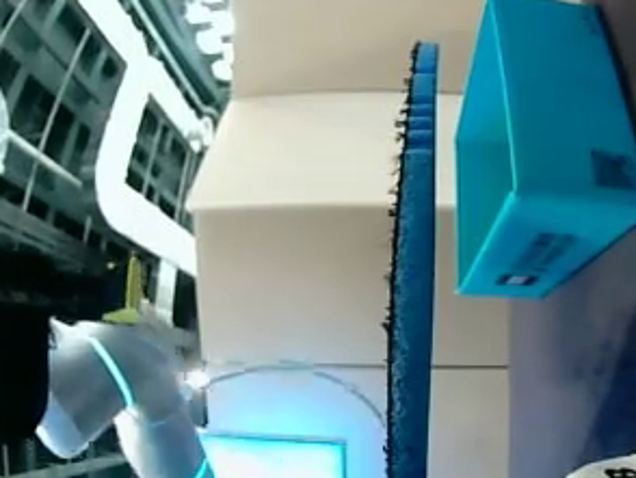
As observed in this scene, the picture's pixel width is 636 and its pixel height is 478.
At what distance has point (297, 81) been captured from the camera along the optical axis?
222.6 centimetres

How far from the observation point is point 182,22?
5361 millimetres

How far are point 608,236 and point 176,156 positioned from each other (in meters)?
7.268

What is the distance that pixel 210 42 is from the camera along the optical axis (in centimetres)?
568.1

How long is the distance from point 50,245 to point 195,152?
2.882 meters

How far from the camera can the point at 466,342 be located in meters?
1.815

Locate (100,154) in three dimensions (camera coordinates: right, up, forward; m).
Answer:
(-2.690, 1.132, 5.126)

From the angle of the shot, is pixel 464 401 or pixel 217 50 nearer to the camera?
pixel 464 401

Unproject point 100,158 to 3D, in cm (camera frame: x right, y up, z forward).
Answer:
(-267.7, 107.5, 511.0)

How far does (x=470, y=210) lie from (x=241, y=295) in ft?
4.461

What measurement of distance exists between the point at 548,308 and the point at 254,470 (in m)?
1.366

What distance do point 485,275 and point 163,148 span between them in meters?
6.859

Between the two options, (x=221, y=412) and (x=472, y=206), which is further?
(x=221, y=412)

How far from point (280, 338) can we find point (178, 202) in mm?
5700

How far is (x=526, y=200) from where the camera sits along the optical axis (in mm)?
374

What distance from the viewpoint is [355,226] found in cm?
178.5

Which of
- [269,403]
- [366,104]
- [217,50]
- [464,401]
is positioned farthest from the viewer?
[217,50]

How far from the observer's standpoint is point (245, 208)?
1.836m

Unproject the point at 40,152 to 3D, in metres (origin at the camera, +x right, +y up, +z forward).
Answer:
(-3.204, 1.135, 4.479)

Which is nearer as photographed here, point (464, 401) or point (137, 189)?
point (464, 401)

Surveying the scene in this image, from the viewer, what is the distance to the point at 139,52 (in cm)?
510.7

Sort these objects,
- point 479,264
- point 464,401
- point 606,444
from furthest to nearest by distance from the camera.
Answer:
point 464,401
point 479,264
point 606,444

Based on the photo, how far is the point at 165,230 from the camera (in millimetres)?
6568
